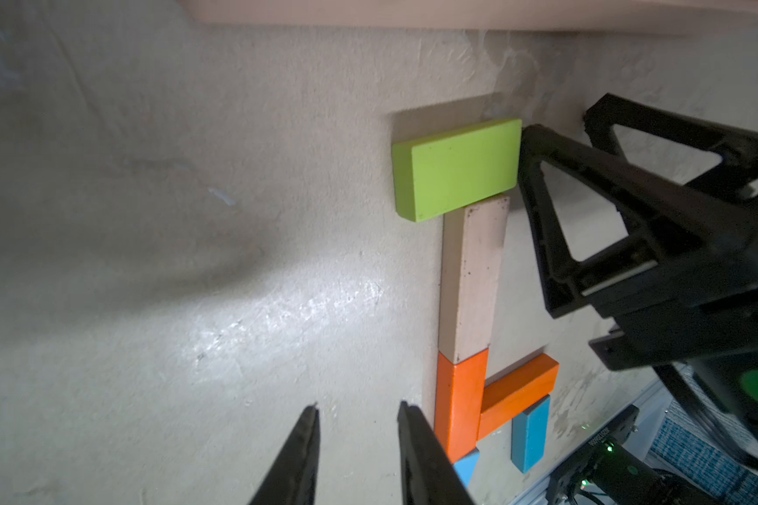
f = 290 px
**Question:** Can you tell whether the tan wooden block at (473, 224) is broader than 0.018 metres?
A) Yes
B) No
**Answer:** A) Yes

